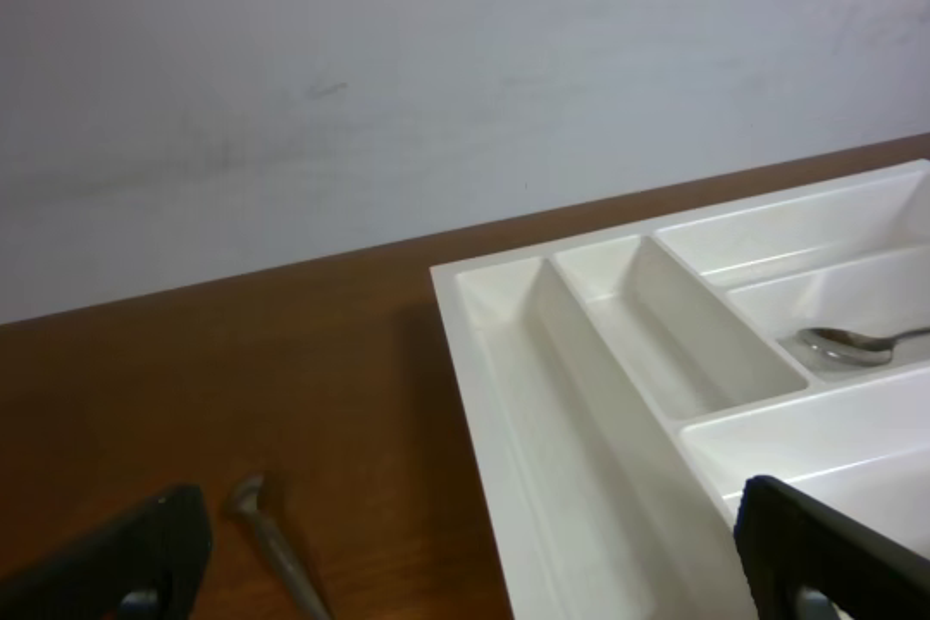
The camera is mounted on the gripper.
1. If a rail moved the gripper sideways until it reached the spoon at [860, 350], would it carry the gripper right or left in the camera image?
Right.
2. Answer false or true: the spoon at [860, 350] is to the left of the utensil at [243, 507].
False.
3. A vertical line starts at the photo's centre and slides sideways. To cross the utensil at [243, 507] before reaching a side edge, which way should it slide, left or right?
Left.
